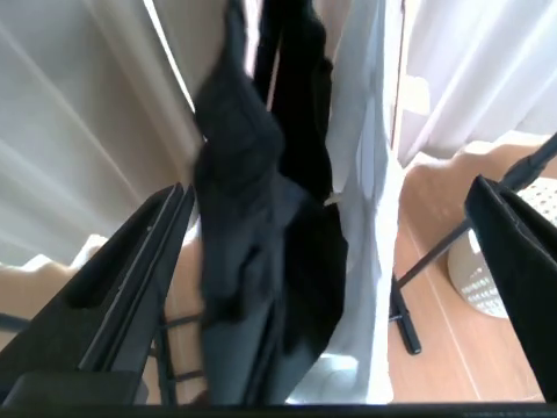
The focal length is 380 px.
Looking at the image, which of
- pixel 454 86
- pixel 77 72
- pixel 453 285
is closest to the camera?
pixel 77 72

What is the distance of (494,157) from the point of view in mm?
1323

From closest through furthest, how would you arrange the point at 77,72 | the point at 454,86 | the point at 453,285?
the point at 77,72
the point at 454,86
the point at 453,285

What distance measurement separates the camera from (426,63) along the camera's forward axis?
0.776 metres

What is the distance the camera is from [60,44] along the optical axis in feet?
1.921

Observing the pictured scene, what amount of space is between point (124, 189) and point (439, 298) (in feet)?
3.187

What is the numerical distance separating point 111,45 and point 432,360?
1119 mm

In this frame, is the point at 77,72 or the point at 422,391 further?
the point at 422,391

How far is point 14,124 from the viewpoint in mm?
684

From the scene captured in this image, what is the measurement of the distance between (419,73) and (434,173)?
59.2 cm

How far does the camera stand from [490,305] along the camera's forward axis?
1.067 m

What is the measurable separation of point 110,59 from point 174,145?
0.270 meters

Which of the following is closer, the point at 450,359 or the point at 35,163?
the point at 35,163

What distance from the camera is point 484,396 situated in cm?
105.9

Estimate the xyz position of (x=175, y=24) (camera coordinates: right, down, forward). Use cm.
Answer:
(-16.2, -28.9, 60.2)

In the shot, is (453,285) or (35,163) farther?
(453,285)

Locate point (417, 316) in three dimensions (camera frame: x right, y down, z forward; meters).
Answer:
(0.425, 0.331, 1.148)

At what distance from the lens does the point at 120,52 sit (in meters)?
0.634

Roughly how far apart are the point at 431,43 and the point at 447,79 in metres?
0.148

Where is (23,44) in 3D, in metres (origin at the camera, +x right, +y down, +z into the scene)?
(-0.367, -0.237, 0.563)

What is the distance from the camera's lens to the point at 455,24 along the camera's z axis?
68.0 cm

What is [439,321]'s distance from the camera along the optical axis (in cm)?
114.3

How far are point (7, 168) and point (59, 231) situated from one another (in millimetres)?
336
